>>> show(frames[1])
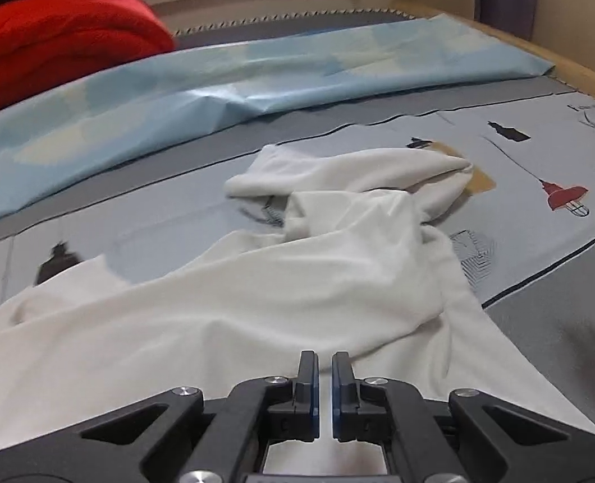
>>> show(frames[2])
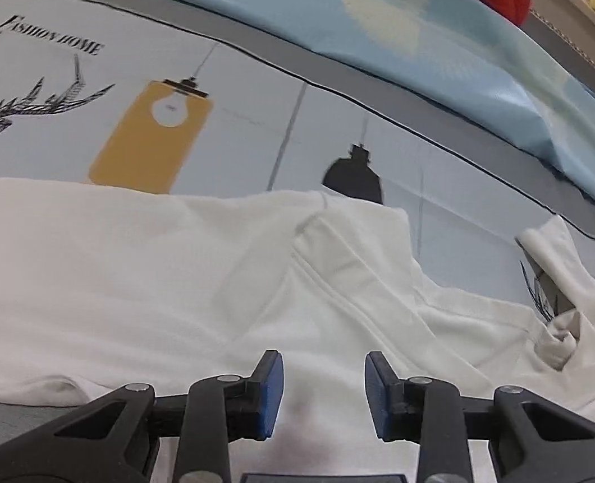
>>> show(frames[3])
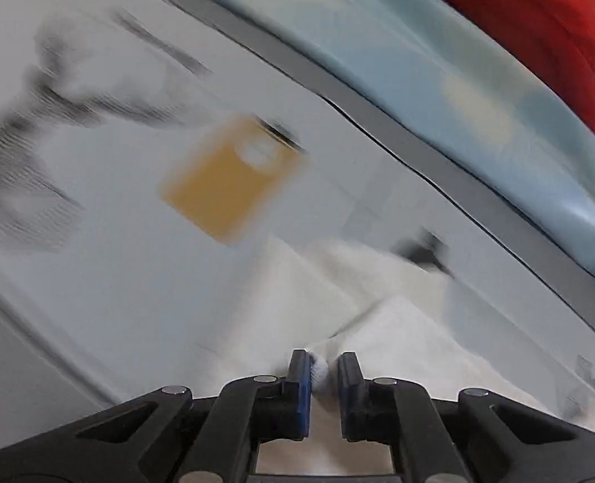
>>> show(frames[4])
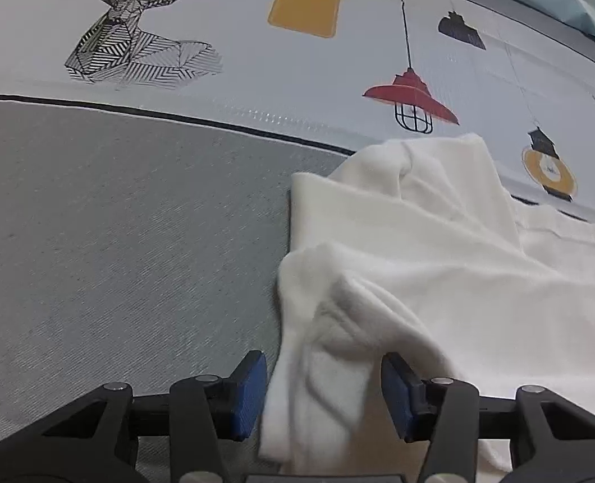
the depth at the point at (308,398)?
~171 mm
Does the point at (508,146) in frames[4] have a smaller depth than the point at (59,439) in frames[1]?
Nope
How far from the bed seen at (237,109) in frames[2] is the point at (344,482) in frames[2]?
~341 mm
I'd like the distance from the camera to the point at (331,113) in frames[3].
~401 mm
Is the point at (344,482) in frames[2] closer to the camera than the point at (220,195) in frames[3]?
Yep
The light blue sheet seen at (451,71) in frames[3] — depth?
~496 mm
